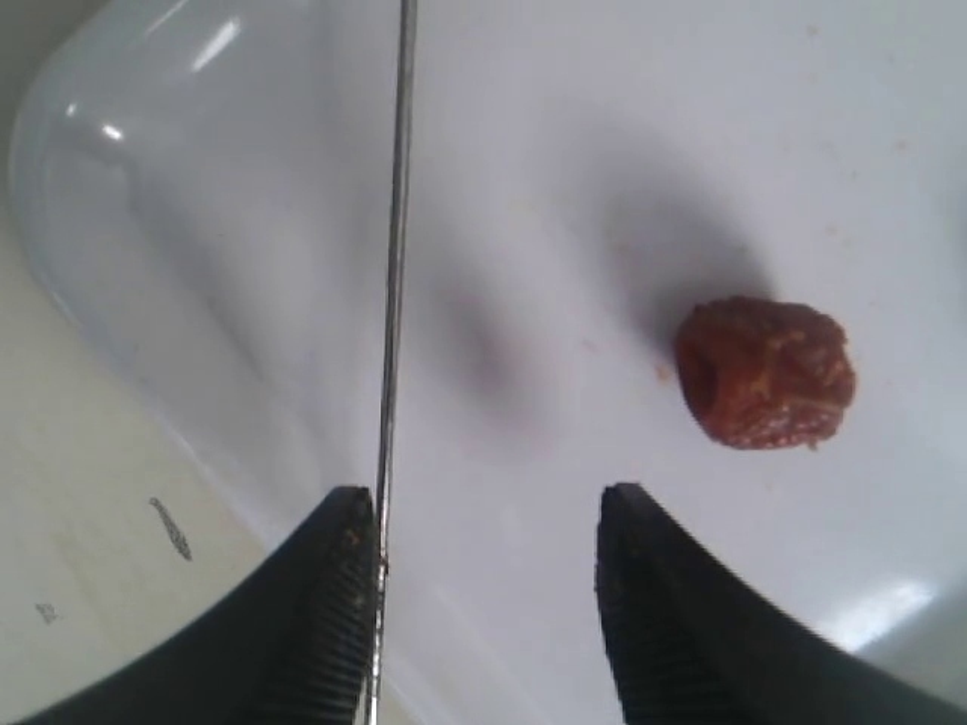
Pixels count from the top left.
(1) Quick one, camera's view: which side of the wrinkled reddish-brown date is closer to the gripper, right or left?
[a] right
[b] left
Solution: [b] left
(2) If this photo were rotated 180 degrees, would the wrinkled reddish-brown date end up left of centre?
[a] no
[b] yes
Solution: [b] yes
